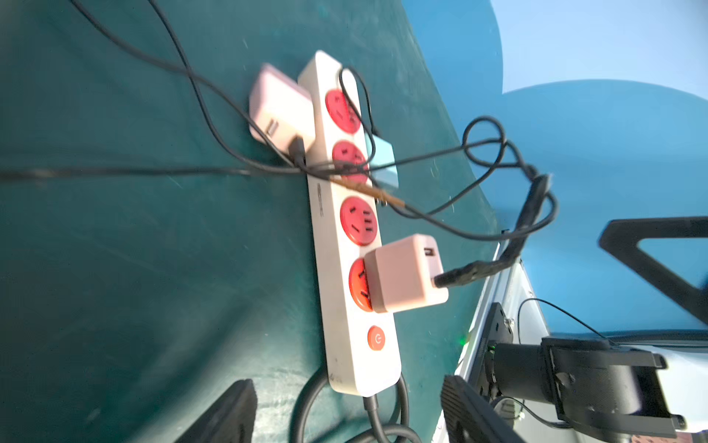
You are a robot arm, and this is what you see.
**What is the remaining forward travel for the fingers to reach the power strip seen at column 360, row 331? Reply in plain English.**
Approximately 2.3 inches.

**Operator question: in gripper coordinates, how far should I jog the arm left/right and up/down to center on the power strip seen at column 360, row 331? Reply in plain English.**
To line the gripper up with the power strip seen at column 360, row 331 in its own frame, it should move 0.3 inches right and 1.6 inches down.

